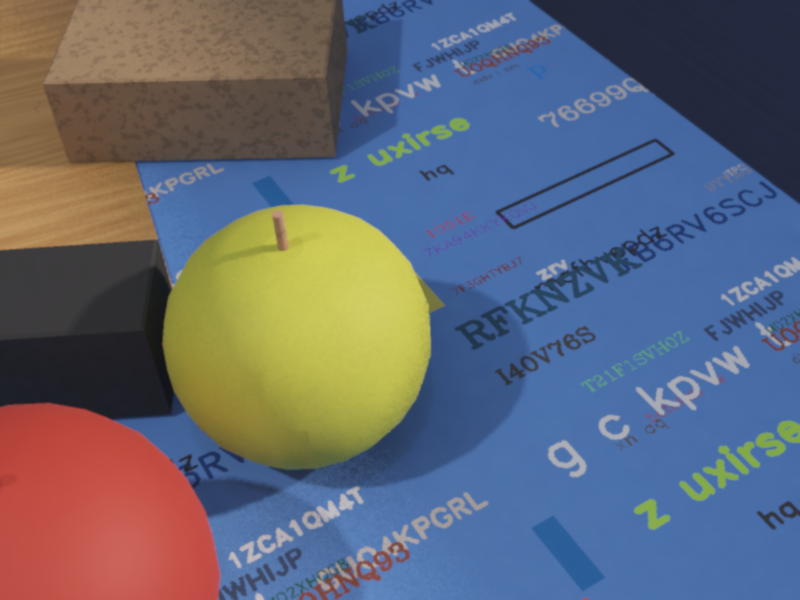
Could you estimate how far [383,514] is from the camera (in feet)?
0.91

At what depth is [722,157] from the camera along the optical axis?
0.36m

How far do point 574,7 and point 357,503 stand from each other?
64.1cm

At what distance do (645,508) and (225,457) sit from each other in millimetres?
105

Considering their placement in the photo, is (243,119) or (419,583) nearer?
(419,583)

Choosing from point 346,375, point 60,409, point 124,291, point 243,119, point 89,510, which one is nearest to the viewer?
point 89,510

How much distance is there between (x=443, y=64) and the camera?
40.4 centimetres

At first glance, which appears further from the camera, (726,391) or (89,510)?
(726,391)

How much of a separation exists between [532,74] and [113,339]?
18.9cm

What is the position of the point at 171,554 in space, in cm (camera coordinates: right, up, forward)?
(-4.2, -4.7, 21.0)

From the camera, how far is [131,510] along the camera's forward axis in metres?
0.21

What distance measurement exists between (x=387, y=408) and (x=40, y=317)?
3.52 inches

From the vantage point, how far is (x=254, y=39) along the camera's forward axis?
36.1 centimetres

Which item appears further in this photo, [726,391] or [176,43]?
[176,43]

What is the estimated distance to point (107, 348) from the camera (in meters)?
0.28

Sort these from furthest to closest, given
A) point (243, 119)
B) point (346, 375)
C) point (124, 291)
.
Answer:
point (243, 119) → point (124, 291) → point (346, 375)

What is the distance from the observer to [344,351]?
0.813 feet

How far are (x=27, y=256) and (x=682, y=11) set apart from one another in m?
0.55

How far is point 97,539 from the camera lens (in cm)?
20.1

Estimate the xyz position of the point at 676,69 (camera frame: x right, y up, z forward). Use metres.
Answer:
(0.187, 0.156, 0.769)

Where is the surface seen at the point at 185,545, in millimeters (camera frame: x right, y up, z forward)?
(-41, -46, 215)

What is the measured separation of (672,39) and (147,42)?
1.588 ft

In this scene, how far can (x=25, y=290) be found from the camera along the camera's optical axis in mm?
285
